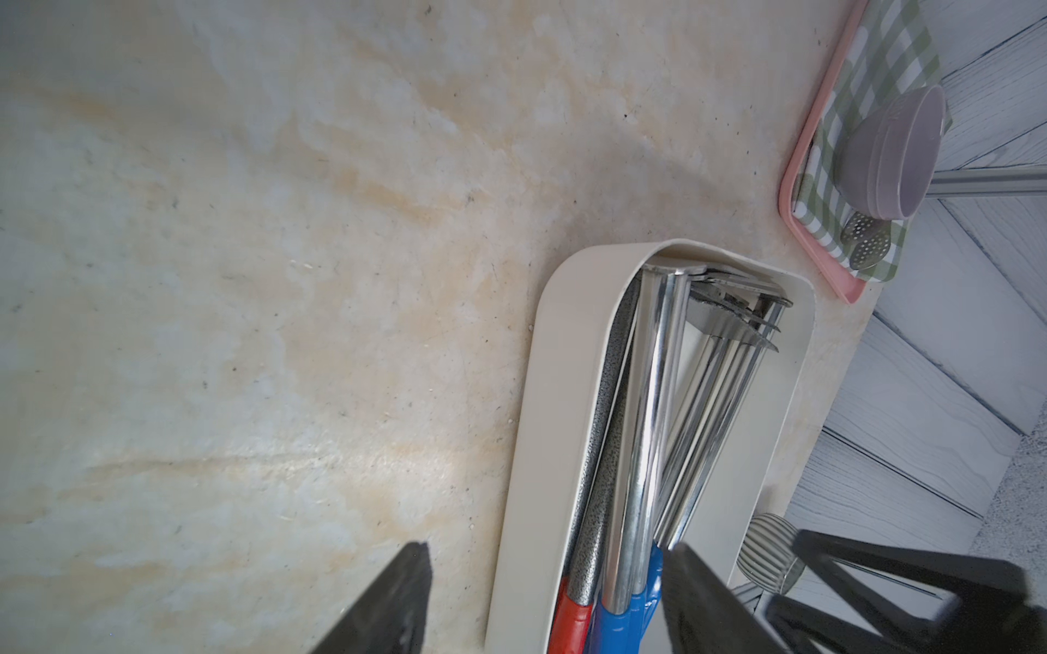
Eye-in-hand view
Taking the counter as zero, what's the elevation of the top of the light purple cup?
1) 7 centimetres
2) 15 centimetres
1
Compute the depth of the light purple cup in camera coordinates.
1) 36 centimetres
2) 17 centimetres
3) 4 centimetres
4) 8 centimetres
1
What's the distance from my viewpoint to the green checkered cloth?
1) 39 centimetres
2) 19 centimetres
1
